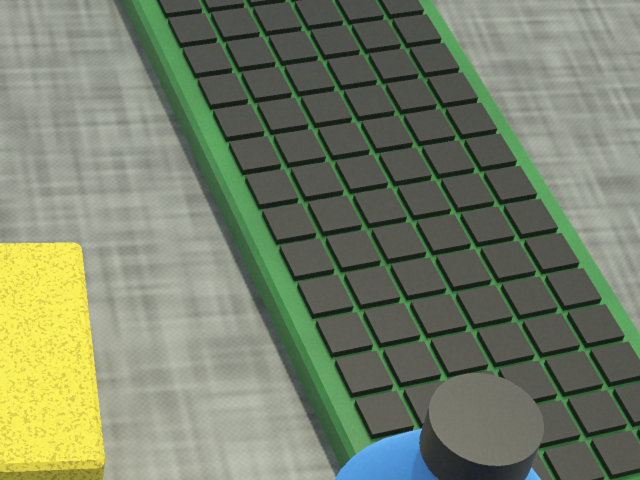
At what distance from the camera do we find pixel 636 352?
726 mm

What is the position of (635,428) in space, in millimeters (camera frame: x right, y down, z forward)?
(113, 68, 700)

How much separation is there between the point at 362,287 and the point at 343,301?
11 millimetres

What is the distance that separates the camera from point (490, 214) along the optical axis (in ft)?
2.494

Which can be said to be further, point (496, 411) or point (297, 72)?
point (297, 72)

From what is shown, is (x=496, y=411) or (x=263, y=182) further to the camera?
(x=263, y=182)

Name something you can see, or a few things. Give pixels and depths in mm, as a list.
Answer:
- keyboard (395, 221): 752 mm

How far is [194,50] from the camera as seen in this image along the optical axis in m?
0.800

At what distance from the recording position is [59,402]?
653 mm

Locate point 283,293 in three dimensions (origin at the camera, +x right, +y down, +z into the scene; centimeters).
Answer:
(-1.3, 2.0, 71.9)

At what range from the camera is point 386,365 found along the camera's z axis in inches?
27.65

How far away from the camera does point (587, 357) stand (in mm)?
716

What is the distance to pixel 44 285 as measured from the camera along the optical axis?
2.257 feet

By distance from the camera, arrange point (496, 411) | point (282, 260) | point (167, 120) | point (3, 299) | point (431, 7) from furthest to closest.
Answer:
point (431, 7) → point (167, 120) → point (282, 260) → point (3, 299) → point (496, 411)

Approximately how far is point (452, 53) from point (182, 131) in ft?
0.405

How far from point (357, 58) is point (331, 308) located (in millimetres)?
142

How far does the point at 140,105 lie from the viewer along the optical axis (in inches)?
31.40

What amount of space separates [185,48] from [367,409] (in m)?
0.195
